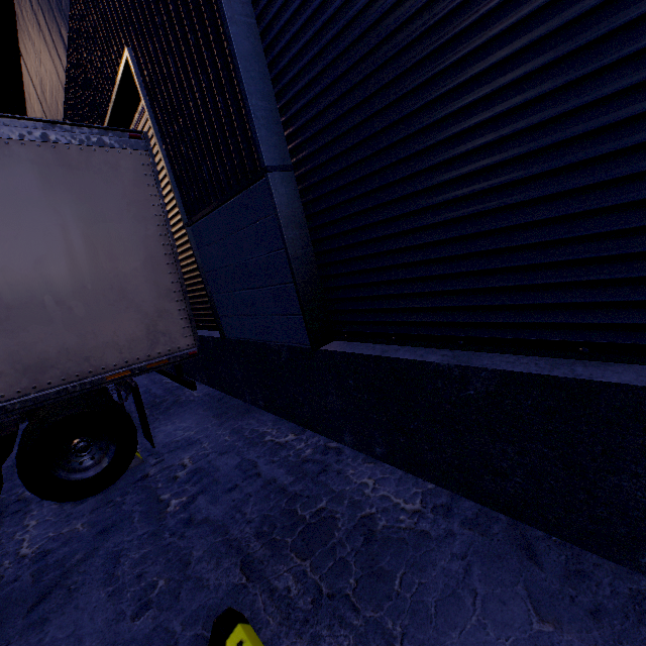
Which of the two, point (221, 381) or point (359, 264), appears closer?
point (359, 264)

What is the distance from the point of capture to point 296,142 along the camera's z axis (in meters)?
2.55

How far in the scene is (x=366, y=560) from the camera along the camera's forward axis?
223 cm

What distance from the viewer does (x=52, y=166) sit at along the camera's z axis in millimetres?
3381

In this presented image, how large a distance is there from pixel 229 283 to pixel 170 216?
215cm

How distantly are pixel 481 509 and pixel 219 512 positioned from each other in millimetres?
2261

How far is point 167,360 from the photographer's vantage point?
161 inches

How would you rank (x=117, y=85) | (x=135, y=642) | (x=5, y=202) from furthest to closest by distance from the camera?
(x=117, y=85) → (x=5, y=202) → (x=135, y=642)

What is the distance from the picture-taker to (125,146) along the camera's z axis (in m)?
3.79

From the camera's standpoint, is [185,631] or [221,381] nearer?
[185,631]

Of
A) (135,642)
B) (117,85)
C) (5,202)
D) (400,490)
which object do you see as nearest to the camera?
(135,642)

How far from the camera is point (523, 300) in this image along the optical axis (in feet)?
5.63

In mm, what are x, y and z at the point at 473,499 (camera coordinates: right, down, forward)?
(1000, 1167, 2141)

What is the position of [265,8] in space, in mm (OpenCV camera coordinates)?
(-412, -2272, 2334)

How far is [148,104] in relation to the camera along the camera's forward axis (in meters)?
3.77

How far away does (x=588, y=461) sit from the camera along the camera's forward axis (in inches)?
60.8

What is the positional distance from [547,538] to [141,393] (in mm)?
7640

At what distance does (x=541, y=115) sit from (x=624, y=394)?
1250mm

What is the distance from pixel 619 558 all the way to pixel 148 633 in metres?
2.71

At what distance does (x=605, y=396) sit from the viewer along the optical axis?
1409 millimetres

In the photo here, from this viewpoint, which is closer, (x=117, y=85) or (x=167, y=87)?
(x=167, y=87)

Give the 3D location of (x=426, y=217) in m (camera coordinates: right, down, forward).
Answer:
(0.63, -0.64, 1.96)

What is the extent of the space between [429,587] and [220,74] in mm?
3991
